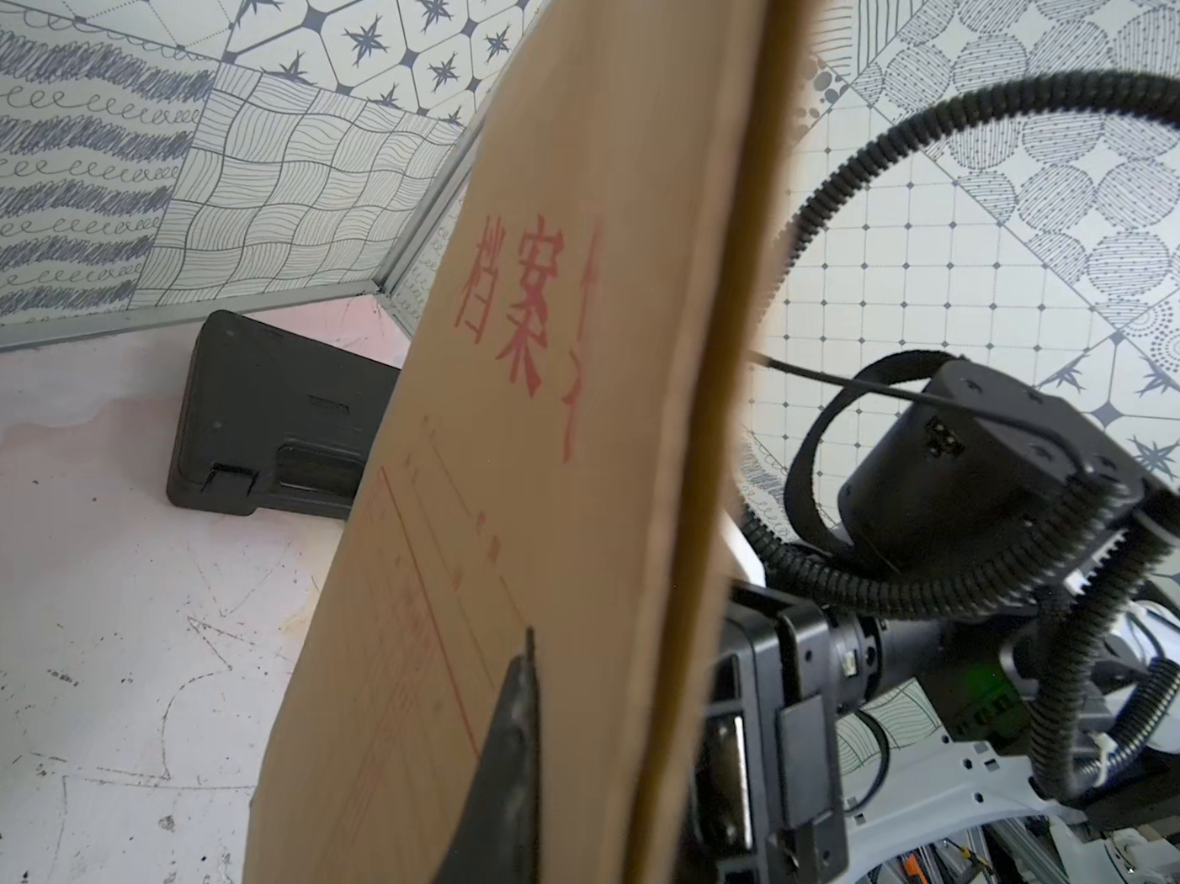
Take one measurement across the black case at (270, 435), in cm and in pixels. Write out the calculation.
Actual span ≈ 18.5 cm
Edge pixels: (244, 514), (304, 337)
Span in pixels = √((304 − 244)² + (514 − 337)²) = 187 px
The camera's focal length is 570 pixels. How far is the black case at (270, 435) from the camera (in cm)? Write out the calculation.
Distance from the camera = focal length × actual span ÷ span in pixels = 570 × 18.5 ÷ 187 = 56.4 cm
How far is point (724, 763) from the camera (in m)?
0.134
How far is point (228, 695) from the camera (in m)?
0.417
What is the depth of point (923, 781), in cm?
41.7
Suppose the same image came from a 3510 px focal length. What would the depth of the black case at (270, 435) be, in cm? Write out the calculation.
Distance from the camera = focal length × actual span ÷ span in pixels = 3510 × 18.5 ÷ 187 = 347.2 cm
